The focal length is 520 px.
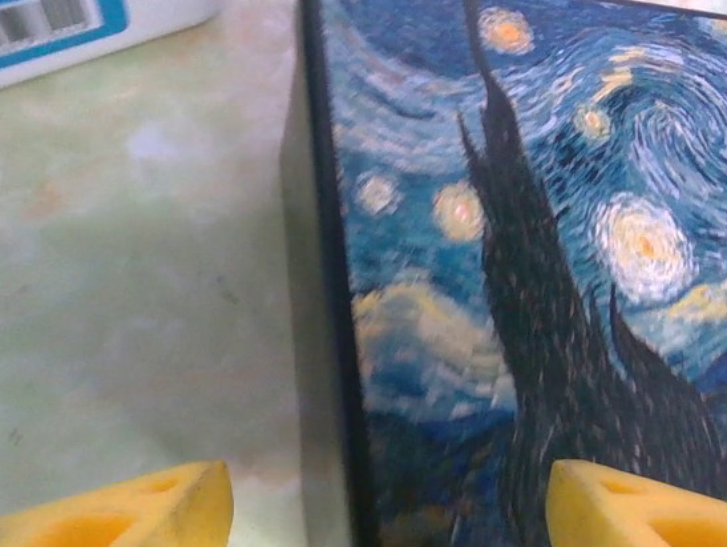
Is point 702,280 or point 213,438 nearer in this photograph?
point 702,280

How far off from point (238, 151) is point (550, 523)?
0.176m

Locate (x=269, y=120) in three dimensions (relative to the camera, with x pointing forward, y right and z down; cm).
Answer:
(22.2, -3.9, -6.4)

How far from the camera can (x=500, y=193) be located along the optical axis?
0.432 ft

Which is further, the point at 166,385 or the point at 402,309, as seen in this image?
the point at 166,385

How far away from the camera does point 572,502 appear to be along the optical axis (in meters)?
0.080

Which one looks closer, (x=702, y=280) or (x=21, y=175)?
(x=702, y=280)

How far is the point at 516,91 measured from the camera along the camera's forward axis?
14.4cm

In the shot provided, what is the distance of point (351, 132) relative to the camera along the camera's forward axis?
0.127 metres

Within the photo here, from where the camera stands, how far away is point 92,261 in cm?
18.6

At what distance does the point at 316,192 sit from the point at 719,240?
0.115 m

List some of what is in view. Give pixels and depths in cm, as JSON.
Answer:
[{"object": "box", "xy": [556, 237], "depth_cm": 13.1}]

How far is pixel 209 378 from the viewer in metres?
0.182

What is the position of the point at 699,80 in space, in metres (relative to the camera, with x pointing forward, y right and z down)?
(0.165, 0.108, -0.062)

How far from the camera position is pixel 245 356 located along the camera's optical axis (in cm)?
18.8

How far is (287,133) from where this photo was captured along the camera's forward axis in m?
0.220

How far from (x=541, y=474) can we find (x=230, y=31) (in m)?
0.215

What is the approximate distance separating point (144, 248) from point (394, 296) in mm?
116
